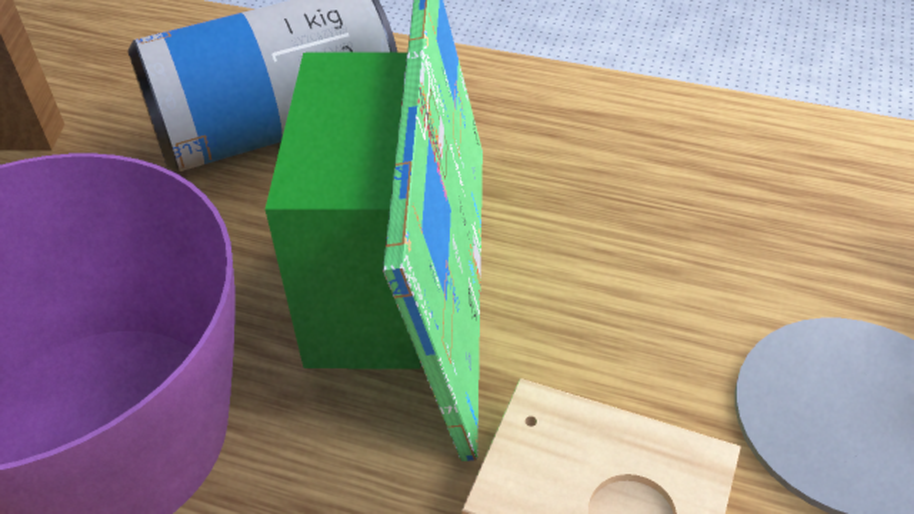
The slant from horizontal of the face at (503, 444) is 0 degrees.
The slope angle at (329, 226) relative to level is 90 degrees.
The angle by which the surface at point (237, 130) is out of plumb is 4 degrees.
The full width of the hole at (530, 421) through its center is 0.2 inches.
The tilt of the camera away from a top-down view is 43 degrees.
